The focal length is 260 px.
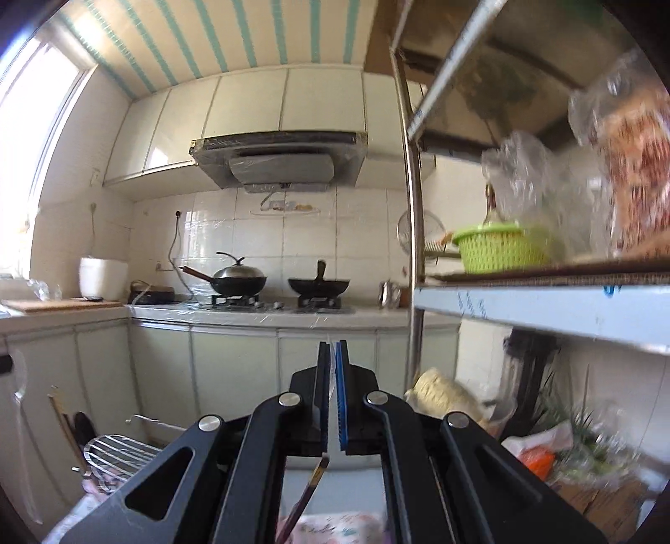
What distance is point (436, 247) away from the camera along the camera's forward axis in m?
0.574

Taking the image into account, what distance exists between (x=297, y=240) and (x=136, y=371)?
1.183m

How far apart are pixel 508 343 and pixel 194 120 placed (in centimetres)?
177.4

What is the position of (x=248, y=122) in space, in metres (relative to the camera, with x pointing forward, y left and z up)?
(1.143, 0.458, 0.875)

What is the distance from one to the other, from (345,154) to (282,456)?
4.397 feet

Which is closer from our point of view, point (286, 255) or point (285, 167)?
point (285, 167)

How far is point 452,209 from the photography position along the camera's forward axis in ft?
3.535

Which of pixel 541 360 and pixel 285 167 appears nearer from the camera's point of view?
pixel 541 360

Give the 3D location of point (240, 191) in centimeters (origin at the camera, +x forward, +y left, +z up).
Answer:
(153.8, 60.6, 61.0)

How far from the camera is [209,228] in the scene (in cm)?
152.1

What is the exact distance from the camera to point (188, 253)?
4.948 ft

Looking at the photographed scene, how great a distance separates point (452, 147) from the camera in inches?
21.86

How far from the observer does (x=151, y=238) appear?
1.493 m

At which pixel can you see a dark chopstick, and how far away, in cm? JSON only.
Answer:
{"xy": [308, 494], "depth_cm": 15.9}

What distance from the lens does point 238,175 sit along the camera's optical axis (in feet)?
4.491

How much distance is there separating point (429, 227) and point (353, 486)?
3.551ft

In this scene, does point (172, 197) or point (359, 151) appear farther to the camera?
point (172, 197)

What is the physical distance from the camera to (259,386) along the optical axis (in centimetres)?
97.5
